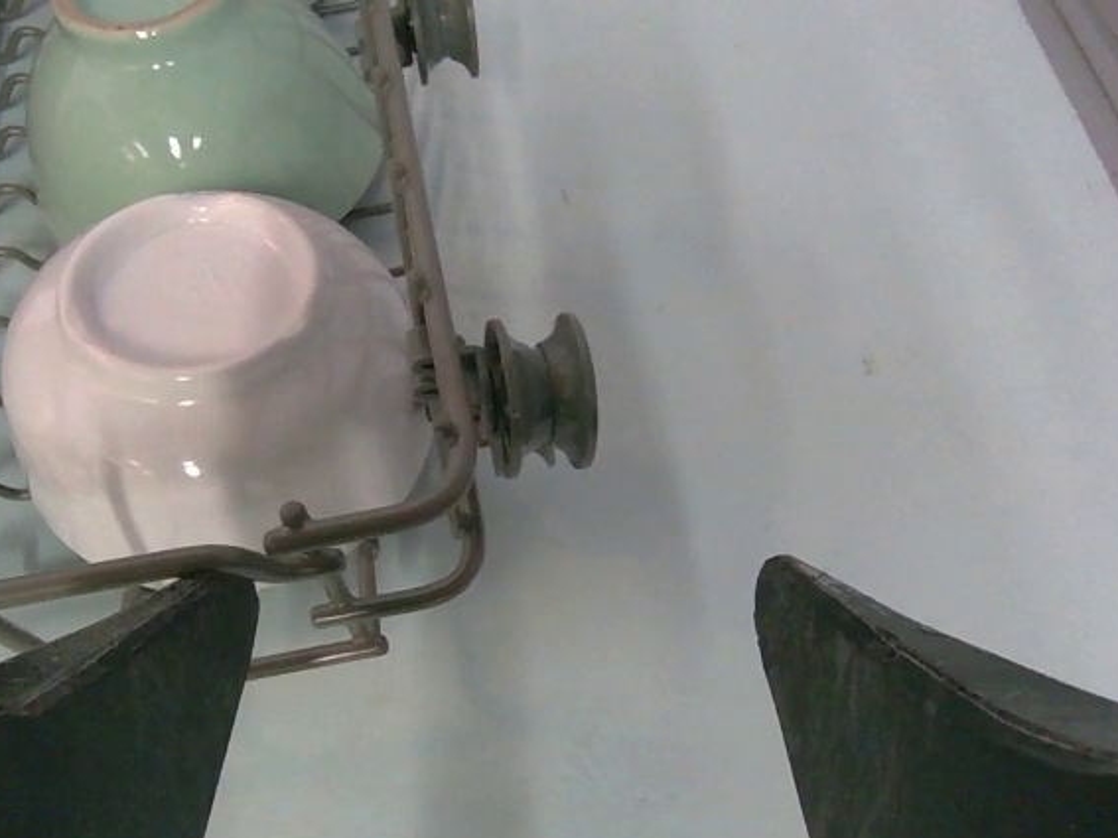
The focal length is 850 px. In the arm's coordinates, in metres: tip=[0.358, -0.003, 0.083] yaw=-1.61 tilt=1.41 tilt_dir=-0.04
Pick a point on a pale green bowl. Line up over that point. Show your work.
Pale green bowl: at (192, 97)
Going straight down, the gripper lands at: (512, 697)
Error right in the picture ≈ -0.090 m
Error up in the picture ≈ 0.160 m
Picture right, in the arm's axes = (cos(yaw), sin(yaw)) = (cos(-1.61), sin(-1.61)) = (-0.039, -0.999)
Picture up, in the arm's axes = (-sin(yaw), cos(yaw)) = (0.999, -0.039)
Move = error right * picture right + error up * picture up = -0.090 * (-0.039, -0.999) + 0.160 * (0.999, -0.039) = (0.163, 0.084) m
Target = tip + move = (0.358, -0.003) + (0.163, 0.084) = (0.521, 0.081) m
Length of the move = sqrt(0.163^2 + 0.084^2) = 0.183 m
Already lined up (within 0.02 m)? 0.183 >= 0.02, so no
